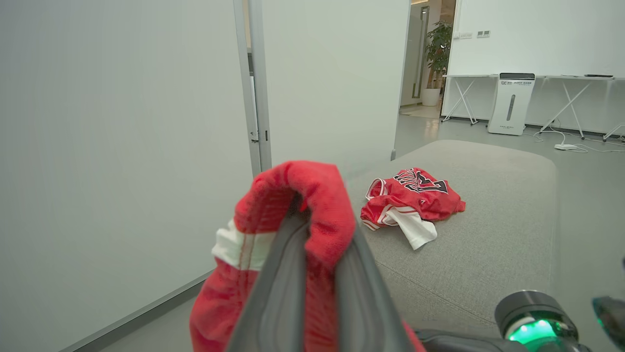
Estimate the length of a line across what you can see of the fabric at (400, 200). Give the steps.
Real size ~ 17.5 cm
Edges: (370, 186), (439, 219)
Size in pixels = sqrt((439 - 370)**2 + (219 - 186)**2) = 76 px
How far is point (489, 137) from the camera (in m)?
2.64
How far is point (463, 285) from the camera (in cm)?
38.7
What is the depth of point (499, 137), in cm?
259.6
